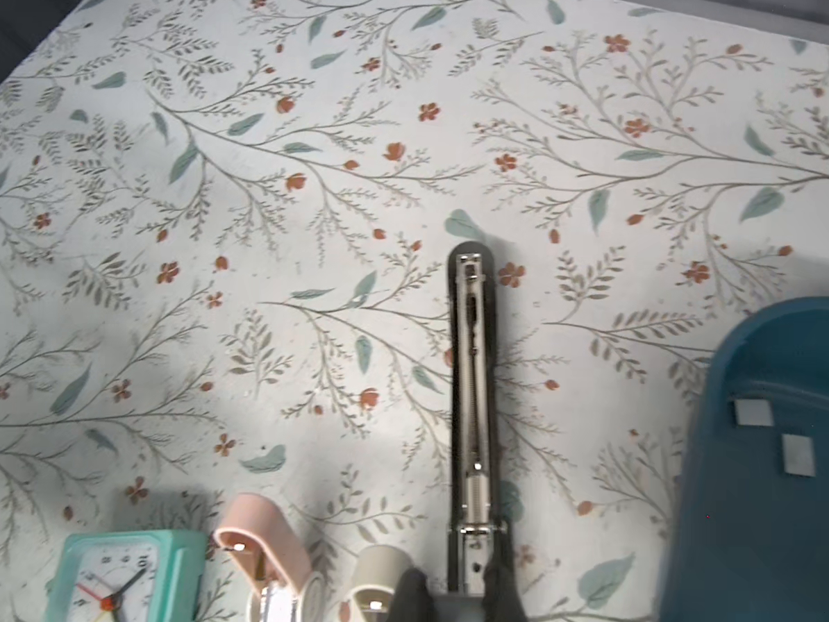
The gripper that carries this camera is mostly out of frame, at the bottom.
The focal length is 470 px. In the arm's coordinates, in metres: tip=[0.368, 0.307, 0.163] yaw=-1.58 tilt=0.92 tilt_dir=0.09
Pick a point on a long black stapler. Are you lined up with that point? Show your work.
Long black stapler: at (468, 386)
Going straight down, the gripper lands at: (492, 579)
Gap right in the picture ≈ -0.008 m
Gap up in the picture ≈ 0.082 m
Picture right, in the arm's axes = (cos(yaw), sin(yaw)) = (cos(-1.58), sin(-1.58)) = (-0.009, -1.000)
Picture up, in the arm's axes = (-sin(yaw), cos(yaw)) = (1.000, -0.009)
Move = gap right · picture right + gap up · picture up = -0.008 · (-0.009, -1.000) + 0.082 · (1.000, -0.009) = (0.082, 0.007) m
Goal = tip + move = (0.368, 0.307) + (0.082, 0.007) = (0.450, 0.314) m
Length of the move = √(0.082² + 0.007²) = 0.082 m
Lined up (within 0.02 m)? 0.082 ≥ 0.02, so no
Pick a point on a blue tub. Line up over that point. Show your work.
Blue tub: at (746, 573)
Going straight down, the gripper lands at: (492, 579)
Gap right in the picture ≈ 0.116 m
Gap up in the picture ≈ 0.001 m
Picture right, in the arm's axes = (cos(yaw), sin(yaw)) = (cos(-1.58), sin(-1.58)) = (-0.009, -1.000)
Picture up, in the arm's axes = (-sin(yaw), cos(yaw)) = (1.000, -0.009)
Move = gap right · picture right + gap up · picture up = 0.116 · (-0.009, -1.000) + 0.001 · (1.000, -0.009) = (0.000, -0.116) m
Goal = tip + move = (0.368, 0.307) + (0.000, -0.116) = (0.368, 0.191) m
Length of the move = √(0.000² + (-0.116)²) = 0.116 m
Lined up before the move (within 0.02 m)? 0.116 ≥ 0.02, so no
